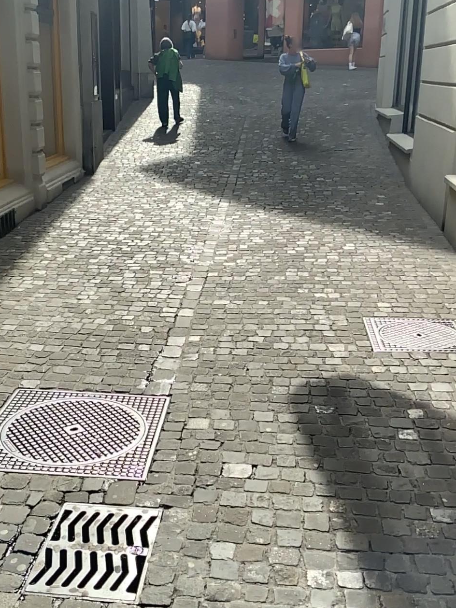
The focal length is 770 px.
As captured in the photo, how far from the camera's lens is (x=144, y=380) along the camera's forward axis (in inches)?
160

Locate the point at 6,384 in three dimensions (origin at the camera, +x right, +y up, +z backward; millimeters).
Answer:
(-1142, -417, -3915)

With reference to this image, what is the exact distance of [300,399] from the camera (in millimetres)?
3846

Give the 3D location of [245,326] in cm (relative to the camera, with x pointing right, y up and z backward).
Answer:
(11, -14, -479)

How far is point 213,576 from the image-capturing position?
254 cm

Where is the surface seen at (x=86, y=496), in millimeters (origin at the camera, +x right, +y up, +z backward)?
(-552, -752, -2975)

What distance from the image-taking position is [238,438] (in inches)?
136

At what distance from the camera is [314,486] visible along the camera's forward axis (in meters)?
3.08

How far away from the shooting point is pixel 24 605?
7.76 ft

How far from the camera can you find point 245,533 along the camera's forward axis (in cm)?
278

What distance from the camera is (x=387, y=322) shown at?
188 inches

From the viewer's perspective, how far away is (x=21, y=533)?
2.72 metres
